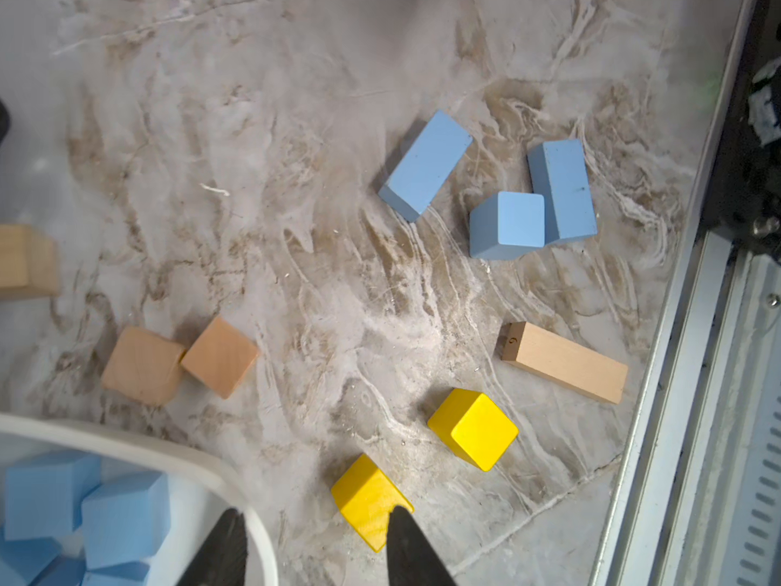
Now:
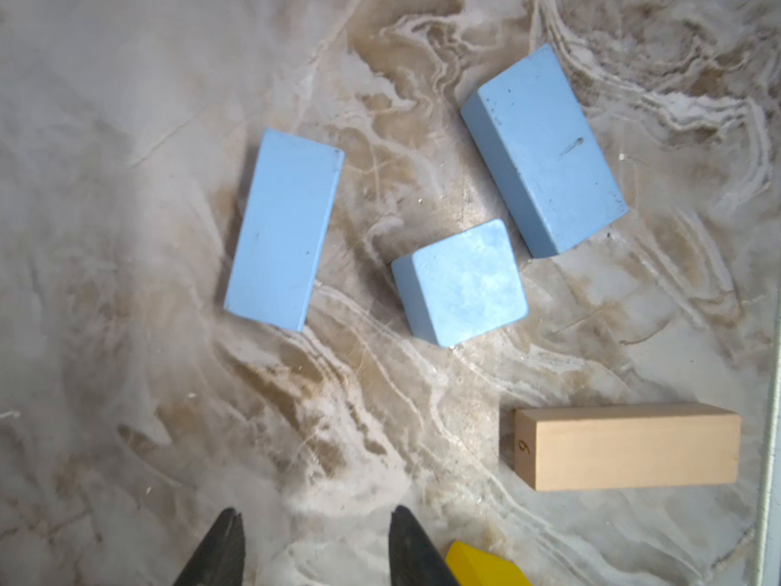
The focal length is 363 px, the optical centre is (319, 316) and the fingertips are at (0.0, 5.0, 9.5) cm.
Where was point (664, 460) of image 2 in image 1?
[585, 373]
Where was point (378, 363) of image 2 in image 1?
[446, 262]
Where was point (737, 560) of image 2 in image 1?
[608, 472]
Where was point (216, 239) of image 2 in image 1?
[382, 155]
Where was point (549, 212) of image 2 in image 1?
[560, 215]
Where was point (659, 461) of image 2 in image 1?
[582, 373]
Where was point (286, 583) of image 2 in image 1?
[347, 371]
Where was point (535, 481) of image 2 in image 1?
[516, 356]
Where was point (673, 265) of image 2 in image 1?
[610, 283]
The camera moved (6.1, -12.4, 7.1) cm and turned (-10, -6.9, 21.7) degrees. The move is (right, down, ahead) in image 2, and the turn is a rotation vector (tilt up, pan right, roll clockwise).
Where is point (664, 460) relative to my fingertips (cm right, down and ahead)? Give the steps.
Match in image 1: (585, 373)
Lens distortion: small
Without the rotation = (585, 373) rotated by (10, 6.9, -21.7) degrees = (653, 190)
Shift in y = 190 - 460 = -270 px
Pixels from centre = 190 - 316 = -126 px
Depth = (focal length · move down - pixels from centre · move ahead) / shift = (363 · (-12.4) - (-126) · 7.1) / (-270) = (-4501.2 - (-894.6)) / (-270) = -3606.6 / (-270) = 13.4 cm
Right of the camera ≈ 12.8 cm
Down from the camera ≈ 4.9 cm
From the fingertips = (right, down, depth) - fingertips = (12.8, 4.9, 13.4) - (0.0, 5.0, 9.5) = (12.8, -0.1, 3.9) cm
Between the fingers? no
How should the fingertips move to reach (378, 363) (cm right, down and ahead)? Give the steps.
Match in image 1: (446, 262)
Lens distortion: small
Without the rotation = (446, 262) rotated by (10, 6.9, -21.7) degrees = (460, 134)
Shift in y = 134 - 363 = -229 px
Pixels from centre = 134 - 316 = -182 px
Depth = (focal length · move down - pixels from centre · move ahead) / shift = (363 · (-12.4) - (-182) · 7.1) / (-229) = (-4501.2 - (-1292.2)) / (-229) = -3209 / (-229) = 14.0 cm
Right of the camera = (x - centre x) · depth / focal length = (378 - 319) · 14.0 / 363 = 2.3 cm
Down from the camera = (y - centre y) · depth / focal length = (363 - 316) · 14.0 / 363 = 1.8 cm
From the fingertips = (right, down, depth) - fingertips = (2.3, 1.8, 14.0) - (0.0, 5.0, 9.5) = (2.3, -3.2, 4.5) cm
Between the fingers? no
